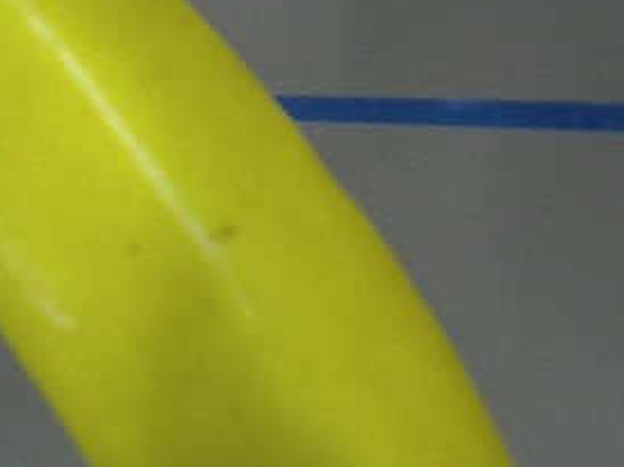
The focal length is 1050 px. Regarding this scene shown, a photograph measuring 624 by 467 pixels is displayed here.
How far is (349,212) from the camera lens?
4.39 inches

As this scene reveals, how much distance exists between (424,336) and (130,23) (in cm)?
4.4

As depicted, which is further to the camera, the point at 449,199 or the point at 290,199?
the point at 449,199

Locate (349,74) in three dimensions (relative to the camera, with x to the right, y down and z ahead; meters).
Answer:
(0.014, -0.060, 0.392)

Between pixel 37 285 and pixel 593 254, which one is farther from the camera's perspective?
pixel 593 254

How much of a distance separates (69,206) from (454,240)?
0.29m

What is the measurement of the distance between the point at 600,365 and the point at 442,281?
0.206 feet

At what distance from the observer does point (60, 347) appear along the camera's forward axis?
10.6 centimetres

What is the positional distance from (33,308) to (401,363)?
3.7 centimetres

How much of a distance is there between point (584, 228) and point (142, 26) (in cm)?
27.8

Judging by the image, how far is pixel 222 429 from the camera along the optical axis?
0.10 meters

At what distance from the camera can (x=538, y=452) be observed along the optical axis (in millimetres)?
384

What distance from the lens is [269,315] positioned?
0.327 feet

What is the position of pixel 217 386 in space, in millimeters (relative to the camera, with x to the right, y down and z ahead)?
(-9, 14, 100)

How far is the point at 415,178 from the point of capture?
388 millimetres

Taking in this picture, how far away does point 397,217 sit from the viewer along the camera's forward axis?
0.39 m

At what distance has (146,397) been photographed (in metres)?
0.10

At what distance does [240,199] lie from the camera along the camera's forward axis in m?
0.10

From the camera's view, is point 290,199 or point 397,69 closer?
point 290,199

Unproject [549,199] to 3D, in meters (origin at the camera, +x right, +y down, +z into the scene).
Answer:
(0.083, -0.012, 0.366)
